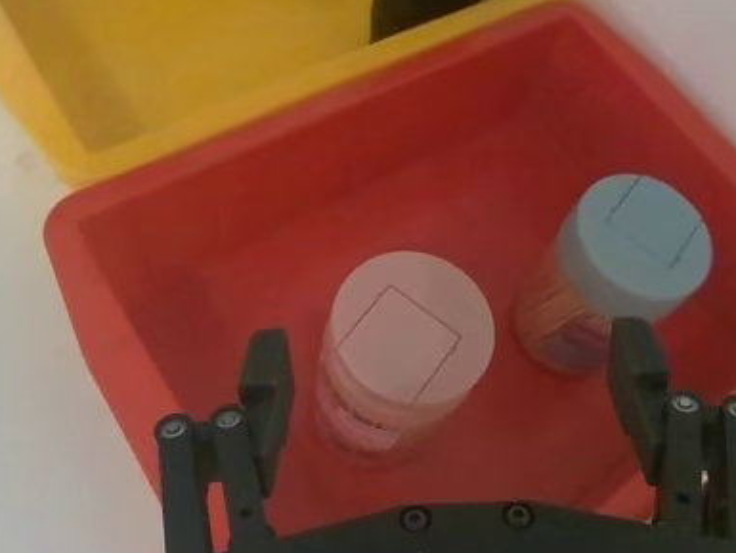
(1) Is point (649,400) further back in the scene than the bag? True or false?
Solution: not in frame
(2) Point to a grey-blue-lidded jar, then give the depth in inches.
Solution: (631,236), 9.7 in
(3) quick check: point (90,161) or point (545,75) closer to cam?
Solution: point (90,161)
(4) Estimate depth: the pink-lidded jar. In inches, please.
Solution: ~8.7 in
